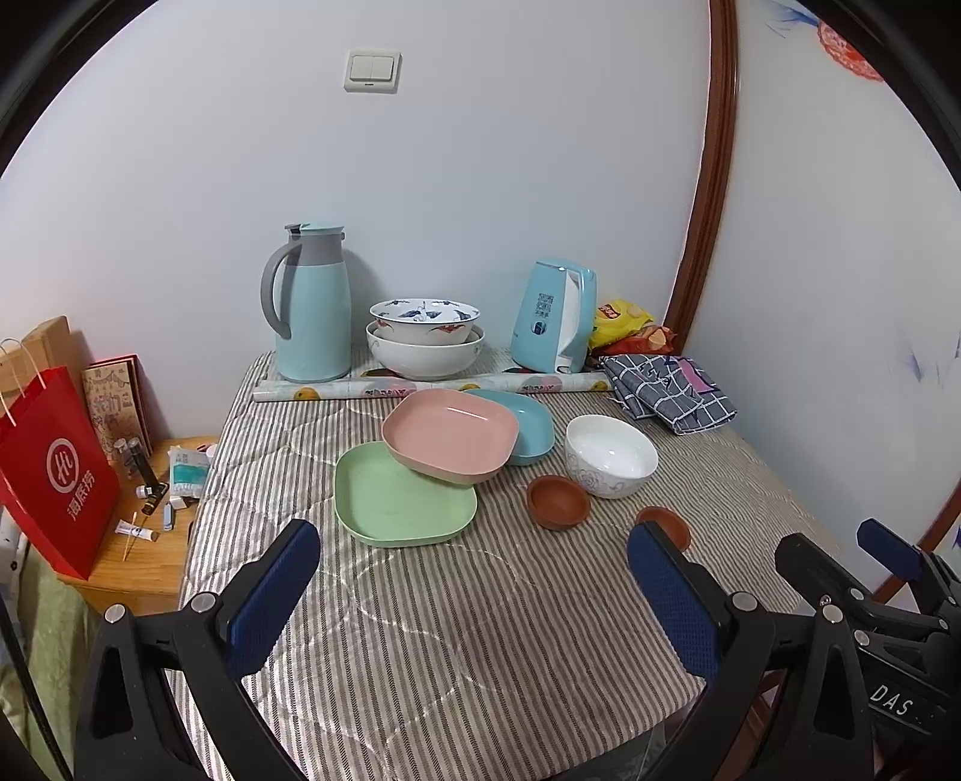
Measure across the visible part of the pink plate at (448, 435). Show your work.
Actual span ≈ 14.5 cm
Edges: (388, 415), (510, 454)
Apparent span = √((510 − 388)² + (454 − 415)²) = 128 px
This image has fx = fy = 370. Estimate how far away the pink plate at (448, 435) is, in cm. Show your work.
Depth = focal length × actual span ÷ apparent span = 370 × 14.5 ÷ 128 = 41.9 cm
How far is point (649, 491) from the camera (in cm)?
45.2
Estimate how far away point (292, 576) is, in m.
0.086
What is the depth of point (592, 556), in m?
0.354
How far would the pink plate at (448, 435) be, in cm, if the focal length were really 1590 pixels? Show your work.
Depth = focal length × actual span ÷ apparent span = 1590 × 14.5 ÷ 128 = 180.1 cm
